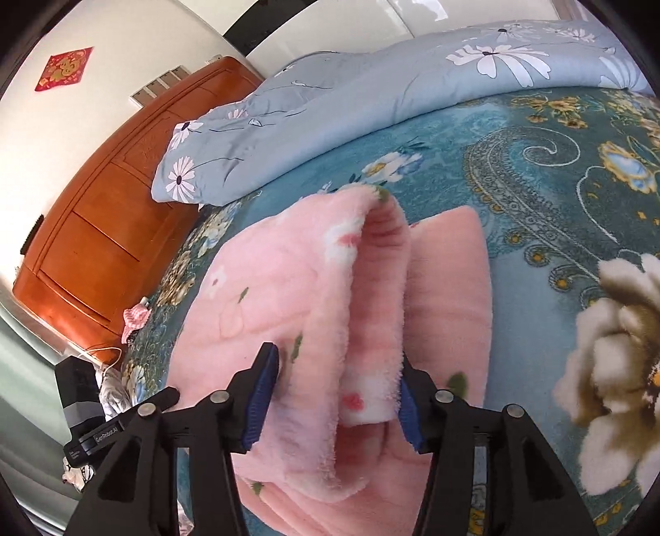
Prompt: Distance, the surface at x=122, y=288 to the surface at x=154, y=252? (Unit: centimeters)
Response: The vector from the surface at x=122, y=288 to the surface at x=154, y=252 has a length of 20.0cm.

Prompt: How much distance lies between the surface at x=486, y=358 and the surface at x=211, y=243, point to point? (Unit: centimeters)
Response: The surface at x=486, y=358 and the surface at x=211, y=243 are 69.7cm apart.

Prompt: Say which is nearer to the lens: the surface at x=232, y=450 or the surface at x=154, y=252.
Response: Of the surface at x=232, y=450 and the surface at x=154, y=252, the lower depth value goes to the surface at x=232, y=450.

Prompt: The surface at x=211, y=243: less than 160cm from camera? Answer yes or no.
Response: yes

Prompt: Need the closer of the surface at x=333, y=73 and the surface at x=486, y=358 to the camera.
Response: Of the surface at x=333, y=73 and the surface at x=486, y=358, the camera is closer to the surface at x=486, y=358.

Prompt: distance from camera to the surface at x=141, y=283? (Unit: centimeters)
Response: The surface at x=141, y=283 sits 79.7cm from the camera.

